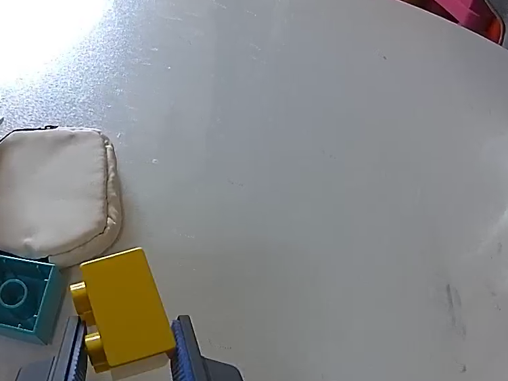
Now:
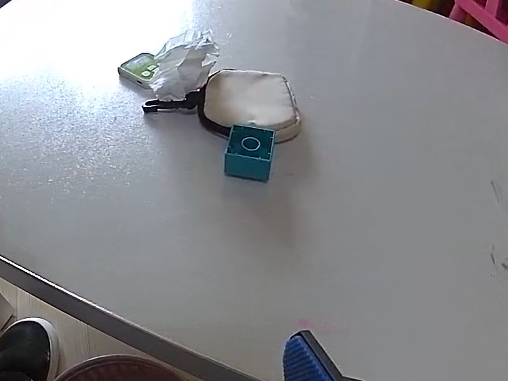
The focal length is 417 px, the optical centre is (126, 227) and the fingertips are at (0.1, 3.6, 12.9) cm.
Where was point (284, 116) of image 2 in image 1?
[84, 224]
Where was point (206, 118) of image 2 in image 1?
out of view
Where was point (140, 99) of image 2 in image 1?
out of view
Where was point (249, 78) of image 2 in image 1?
[48, 146]
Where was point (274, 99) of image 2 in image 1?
[76, 186]
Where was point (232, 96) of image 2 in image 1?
[13, 185]
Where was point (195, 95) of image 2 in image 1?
out of view
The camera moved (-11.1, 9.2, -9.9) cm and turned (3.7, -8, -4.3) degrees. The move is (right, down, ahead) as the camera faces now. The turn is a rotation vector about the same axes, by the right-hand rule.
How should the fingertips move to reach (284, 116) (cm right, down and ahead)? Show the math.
In image 1: (84, 224)
Lens distortion: too large to triangulate
Estimated depth ≈ 28.6 cm
Right of the camera ≈ 11.7 cm
Down from the camera ≈ -8.2 cm
Offset = (right, down, depth) - fingertips = (11.7, -8.2, 28.6) - (0.1, 3.6, 12.9) = (11.6, -11.8, 15.7) cm
If I closed now, would that point be between the fingertips? no
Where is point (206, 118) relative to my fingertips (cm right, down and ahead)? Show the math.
In image 1: out of view, so can't triangulate
Estimated depth ≈ 30.4 cm
Right of the camera ≈ 6.1 cm
Down from the camera ≈ -8.2 cm
Offset = (right, down, depth) - fingertips = (6.1, -8.2, 30.4) - (0.1, 3.6, 12.9) = (6.0, -11.8, 17.5) cm
If I closed now, would that point be between the fingertips? no
